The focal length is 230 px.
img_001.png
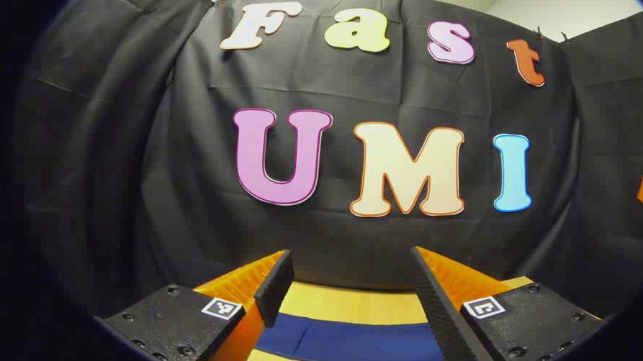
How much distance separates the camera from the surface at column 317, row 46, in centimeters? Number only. 64.7
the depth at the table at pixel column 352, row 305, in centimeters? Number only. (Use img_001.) 60.0
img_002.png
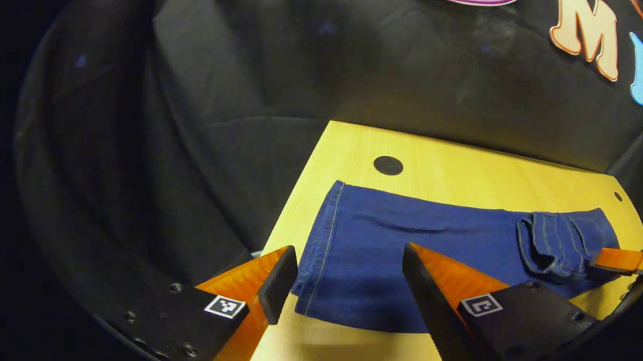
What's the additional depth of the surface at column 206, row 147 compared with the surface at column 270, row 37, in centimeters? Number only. 17.9
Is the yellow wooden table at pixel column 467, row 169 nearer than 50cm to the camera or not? Yes
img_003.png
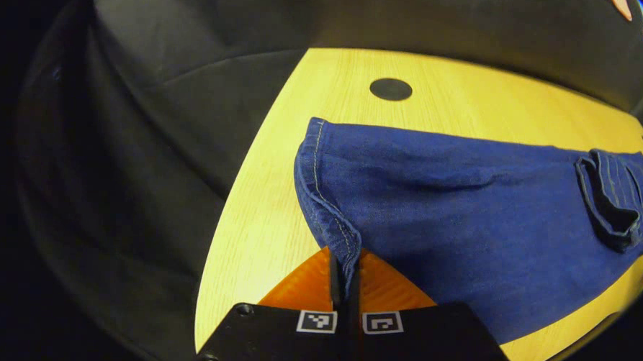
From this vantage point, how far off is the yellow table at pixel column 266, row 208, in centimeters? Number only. 18.9
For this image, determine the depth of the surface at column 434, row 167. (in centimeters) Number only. 17.8
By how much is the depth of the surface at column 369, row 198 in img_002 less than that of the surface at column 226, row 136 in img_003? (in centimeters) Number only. 19.8
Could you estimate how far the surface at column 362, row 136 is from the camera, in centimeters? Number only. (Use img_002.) 31.5
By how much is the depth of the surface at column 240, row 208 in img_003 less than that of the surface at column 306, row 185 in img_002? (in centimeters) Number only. 5.3
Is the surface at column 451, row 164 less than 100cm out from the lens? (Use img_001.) Yes
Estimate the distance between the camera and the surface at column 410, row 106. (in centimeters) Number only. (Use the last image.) 25.0
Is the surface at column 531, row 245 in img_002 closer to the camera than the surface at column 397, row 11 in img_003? Yes
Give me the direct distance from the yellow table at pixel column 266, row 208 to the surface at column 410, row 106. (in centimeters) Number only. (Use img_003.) 21.0
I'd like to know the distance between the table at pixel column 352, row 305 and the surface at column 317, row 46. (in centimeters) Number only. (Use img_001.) 94.4
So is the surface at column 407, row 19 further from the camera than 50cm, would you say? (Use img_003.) No
